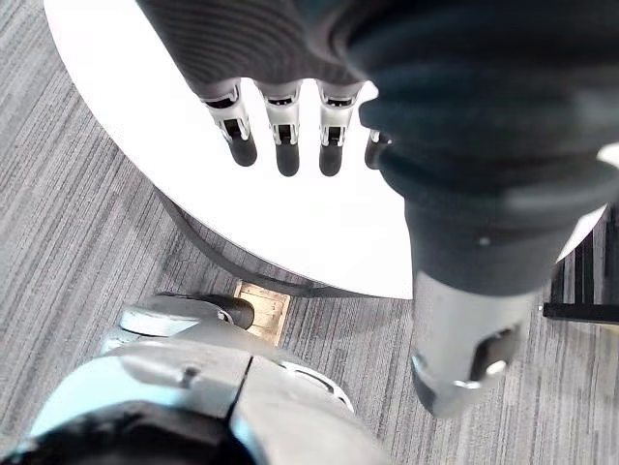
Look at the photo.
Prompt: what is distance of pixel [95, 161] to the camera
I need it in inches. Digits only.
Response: 24.2

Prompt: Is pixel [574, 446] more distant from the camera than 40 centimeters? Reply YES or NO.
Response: YES.

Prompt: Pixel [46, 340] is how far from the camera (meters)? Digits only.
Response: 0.545

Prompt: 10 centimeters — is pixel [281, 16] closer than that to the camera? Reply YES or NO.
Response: YES.

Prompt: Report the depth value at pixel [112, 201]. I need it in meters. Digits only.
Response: 0.608

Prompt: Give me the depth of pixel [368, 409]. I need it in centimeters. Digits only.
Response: 62.4

